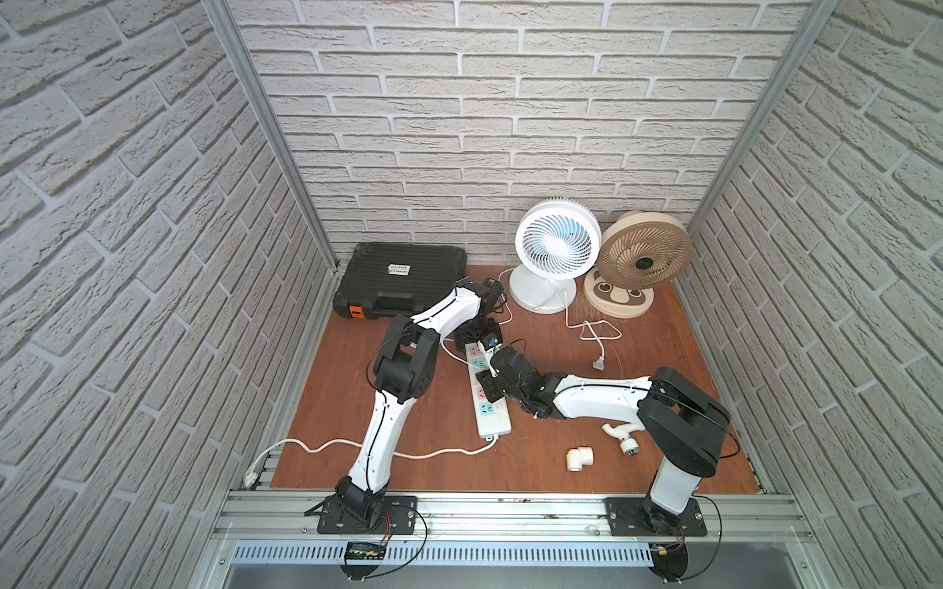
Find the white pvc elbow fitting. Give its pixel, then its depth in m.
(577, 458), 0.808 m
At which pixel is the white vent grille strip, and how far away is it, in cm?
(399, 554), 71.8 cm
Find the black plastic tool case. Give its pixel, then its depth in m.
(379, 281), 1.099 m
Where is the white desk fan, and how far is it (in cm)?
(558, 240), 90.4 cm
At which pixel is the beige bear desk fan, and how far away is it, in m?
(641, 252), 0.918 m
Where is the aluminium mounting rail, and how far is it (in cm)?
(468, 518), 77.7 cm
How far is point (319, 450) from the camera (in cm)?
82.4
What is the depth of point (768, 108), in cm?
83.3
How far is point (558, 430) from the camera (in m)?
0.875
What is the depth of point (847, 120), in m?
0.658
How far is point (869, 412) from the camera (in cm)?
62.0
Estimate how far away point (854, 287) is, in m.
0.645
